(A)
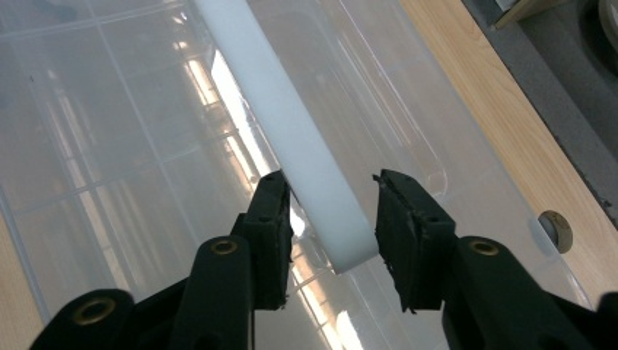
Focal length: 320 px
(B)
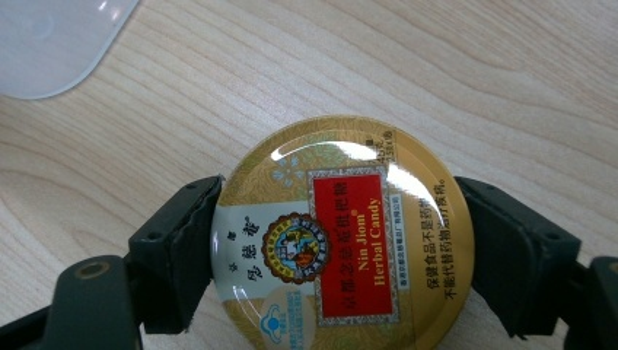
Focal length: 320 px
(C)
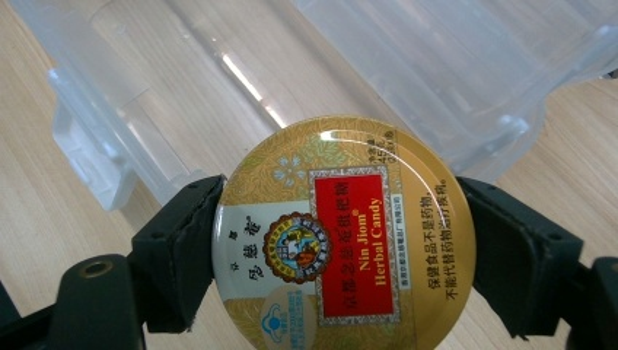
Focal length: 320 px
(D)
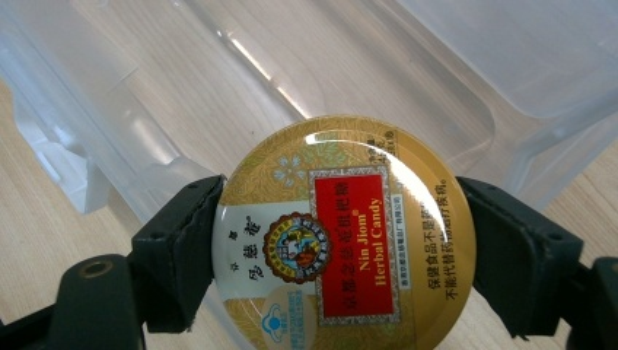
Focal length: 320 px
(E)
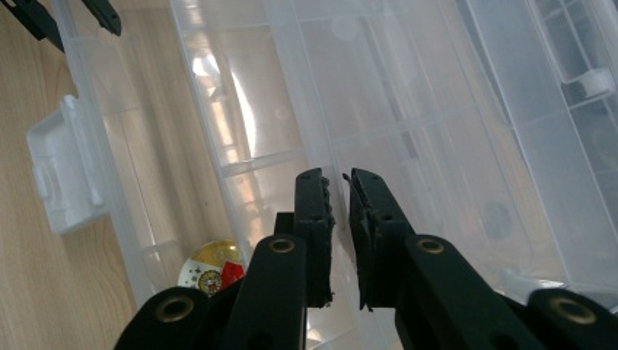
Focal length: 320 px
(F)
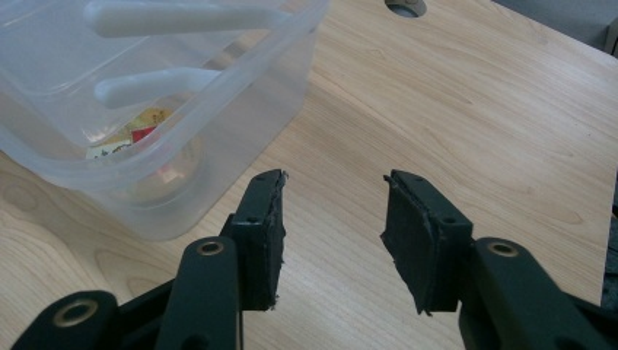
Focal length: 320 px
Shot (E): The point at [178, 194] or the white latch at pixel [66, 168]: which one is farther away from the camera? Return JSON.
{"value": "point at [178, 194]"}
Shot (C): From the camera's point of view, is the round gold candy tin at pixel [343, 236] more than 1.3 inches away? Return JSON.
{"value": true}
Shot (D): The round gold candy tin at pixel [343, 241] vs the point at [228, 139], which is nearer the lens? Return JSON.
{"value": "round gold candy tin at pixel [343, 241]"}
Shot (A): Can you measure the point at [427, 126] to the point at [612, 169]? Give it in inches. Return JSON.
{"value_in": 53.8}
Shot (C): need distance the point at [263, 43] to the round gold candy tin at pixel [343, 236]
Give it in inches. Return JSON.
{"value_in": 9.9}
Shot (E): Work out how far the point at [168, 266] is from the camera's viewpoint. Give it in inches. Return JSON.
{"value_in": 10.0}
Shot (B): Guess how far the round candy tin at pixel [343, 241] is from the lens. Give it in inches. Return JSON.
{"value_in": 2.8}
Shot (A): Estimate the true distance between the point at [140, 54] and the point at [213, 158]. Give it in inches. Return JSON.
{"value_in": 5.0}
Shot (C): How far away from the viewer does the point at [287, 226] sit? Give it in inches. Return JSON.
{"value_in": 2.9}
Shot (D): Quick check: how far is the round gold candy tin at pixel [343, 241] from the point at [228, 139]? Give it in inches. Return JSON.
{"value_in": 6.4}
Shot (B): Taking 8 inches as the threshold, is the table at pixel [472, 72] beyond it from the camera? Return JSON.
{"value": false}
